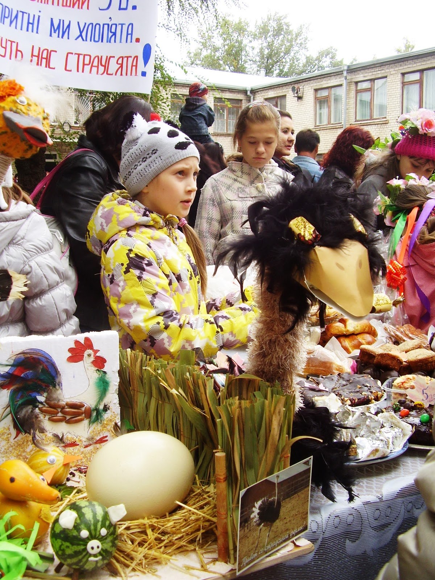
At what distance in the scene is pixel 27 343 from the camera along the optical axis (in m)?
1.08

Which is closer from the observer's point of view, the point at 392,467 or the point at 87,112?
the point at 392,467

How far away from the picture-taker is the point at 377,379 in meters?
1.73

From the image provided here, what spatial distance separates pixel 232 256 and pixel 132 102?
1341 millimetres

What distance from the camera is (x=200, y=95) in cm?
430

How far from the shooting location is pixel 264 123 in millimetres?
2613

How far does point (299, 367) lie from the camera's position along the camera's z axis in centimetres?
120

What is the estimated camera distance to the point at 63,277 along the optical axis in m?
1.67

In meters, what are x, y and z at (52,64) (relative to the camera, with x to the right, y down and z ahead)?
(-0.69, -0.94, 2.15)

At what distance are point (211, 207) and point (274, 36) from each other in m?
33.0

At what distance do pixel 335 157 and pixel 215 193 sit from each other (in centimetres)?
179

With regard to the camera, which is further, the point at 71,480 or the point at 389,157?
the point at 389,157

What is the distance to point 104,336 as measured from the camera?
1143 mm

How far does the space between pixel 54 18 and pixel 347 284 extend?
1863 millimetres

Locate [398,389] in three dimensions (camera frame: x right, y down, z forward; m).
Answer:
(0.56, 0.31, 1.58)

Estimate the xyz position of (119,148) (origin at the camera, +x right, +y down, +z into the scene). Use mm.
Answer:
(-419, -604, 2189)

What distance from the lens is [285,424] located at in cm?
93

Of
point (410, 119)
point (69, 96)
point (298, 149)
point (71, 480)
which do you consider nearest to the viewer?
point (71, 480)

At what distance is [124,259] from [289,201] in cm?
55

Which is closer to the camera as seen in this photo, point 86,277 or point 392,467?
point 392,467

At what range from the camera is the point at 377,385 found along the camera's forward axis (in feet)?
5.24

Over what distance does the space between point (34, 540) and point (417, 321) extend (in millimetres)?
1909

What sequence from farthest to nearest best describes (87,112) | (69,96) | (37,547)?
(87,112)
(69,96)
(37,547)
